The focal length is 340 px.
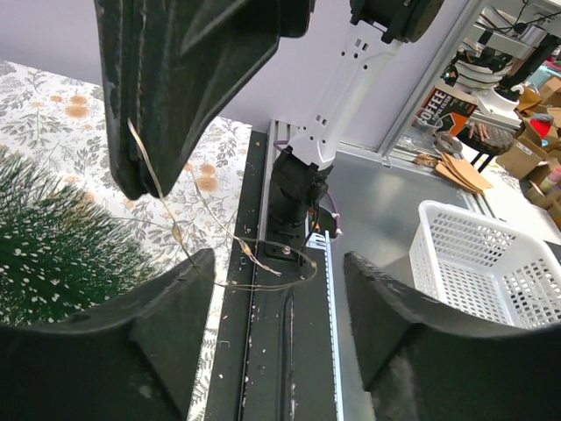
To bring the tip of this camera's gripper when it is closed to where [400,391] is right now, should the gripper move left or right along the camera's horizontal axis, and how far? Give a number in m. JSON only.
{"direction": "right", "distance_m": 0.024}

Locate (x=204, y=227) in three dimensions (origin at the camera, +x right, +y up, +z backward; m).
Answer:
(-0.128, -0.023, -0.568)

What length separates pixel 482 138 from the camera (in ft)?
3.585

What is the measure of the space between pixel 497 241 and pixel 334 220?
0.313m

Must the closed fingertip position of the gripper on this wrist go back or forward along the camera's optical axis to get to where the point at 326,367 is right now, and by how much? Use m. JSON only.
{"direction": "forward", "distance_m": 0.314}

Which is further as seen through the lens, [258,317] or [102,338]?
[258,317]

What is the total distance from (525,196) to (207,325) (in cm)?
119.5

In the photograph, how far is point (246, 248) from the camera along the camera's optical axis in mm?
551

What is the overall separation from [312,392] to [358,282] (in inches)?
15.50

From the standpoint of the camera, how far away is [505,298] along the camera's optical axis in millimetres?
646

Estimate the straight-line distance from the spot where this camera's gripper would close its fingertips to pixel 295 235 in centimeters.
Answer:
45.3

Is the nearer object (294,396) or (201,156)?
(294,396)

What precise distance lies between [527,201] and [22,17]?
52.94 inches

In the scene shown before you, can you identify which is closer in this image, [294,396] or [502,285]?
[294,396]

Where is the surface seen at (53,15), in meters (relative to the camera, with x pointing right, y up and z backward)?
(-0.458, 0.397, -0.678)

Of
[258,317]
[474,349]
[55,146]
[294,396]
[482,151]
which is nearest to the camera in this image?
[474,349]

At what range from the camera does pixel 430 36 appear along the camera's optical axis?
0.700m

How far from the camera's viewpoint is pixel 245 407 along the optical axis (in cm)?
40.5

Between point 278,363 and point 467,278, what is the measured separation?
42.7 centimetres

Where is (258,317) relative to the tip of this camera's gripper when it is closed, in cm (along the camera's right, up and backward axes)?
(-3.2, -12.8, -33.7)

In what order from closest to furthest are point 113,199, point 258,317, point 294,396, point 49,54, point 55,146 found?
point 294,396 → point 258,317 → point 113,199 → point 55,146 → point 49,54

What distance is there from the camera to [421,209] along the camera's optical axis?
600 mm

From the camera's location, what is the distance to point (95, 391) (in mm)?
50

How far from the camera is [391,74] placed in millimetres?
757

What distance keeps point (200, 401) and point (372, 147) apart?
85.8 cm

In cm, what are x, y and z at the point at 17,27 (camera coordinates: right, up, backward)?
(-54.4, 38.2, -69.7)

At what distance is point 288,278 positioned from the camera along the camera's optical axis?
543 mm
